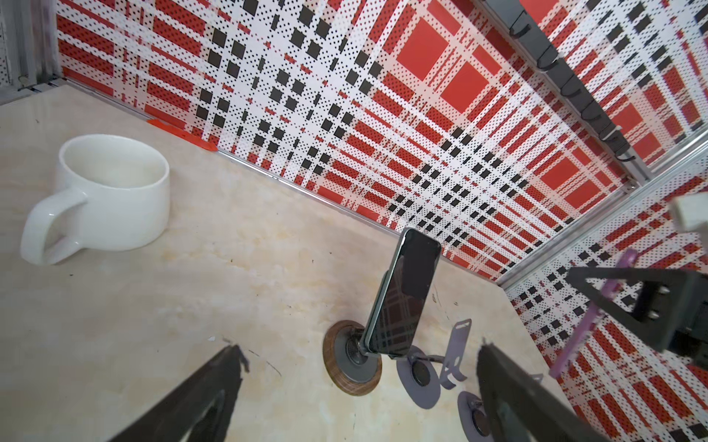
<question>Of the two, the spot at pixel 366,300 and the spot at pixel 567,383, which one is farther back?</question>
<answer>The farther one is the spot at pixel 567,383.</answer>
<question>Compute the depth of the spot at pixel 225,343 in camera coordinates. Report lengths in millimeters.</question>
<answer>Looks like 275 millimetres.</answer>
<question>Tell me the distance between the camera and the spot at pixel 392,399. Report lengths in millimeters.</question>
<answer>The depth is 341 millimetres.</answer>
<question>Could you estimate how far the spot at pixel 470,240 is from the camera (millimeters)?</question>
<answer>Its depth is about 772 millimetres.</answer>
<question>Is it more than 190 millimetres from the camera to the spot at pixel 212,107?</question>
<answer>yep</answer>
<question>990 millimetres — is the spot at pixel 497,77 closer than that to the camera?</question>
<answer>yep</answer>
